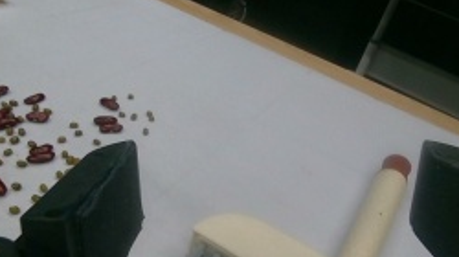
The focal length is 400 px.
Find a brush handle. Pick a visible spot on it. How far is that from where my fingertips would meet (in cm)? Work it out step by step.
Where the fingertips would meet: pixel (277, 177), depth: about 11.2 cm
Brush handle: pixel (358, 254), depth: about 23.7 cm
Forward = object depth - fingertip depth = 23.7 - 11.2 = 12.5 cm
Right of the fingertips: about 5.9 cm
Down from the fingertips: about 5.3 cm
Distance = sqrt(forward^2 + right^2 + down^2) = sqrt(12.5^2 + 5.9^2 + 5.3^2) = 14.8 cm
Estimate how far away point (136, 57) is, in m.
0.379
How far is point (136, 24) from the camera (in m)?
0.439
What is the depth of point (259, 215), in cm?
25.3
